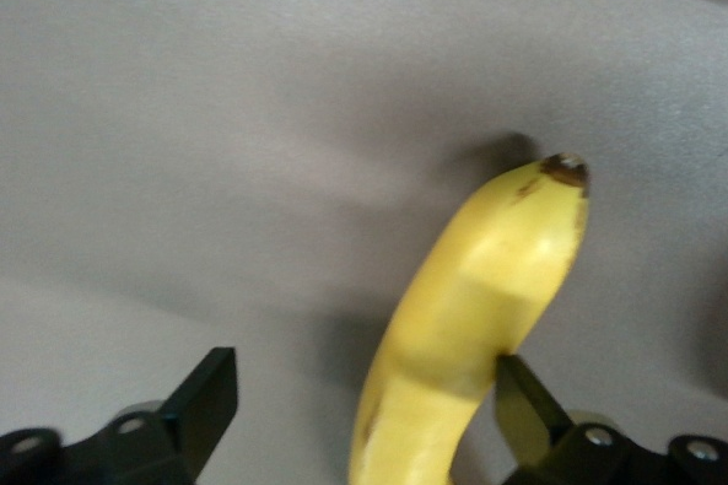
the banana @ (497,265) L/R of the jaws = Right.
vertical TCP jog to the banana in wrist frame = 5 cm up.
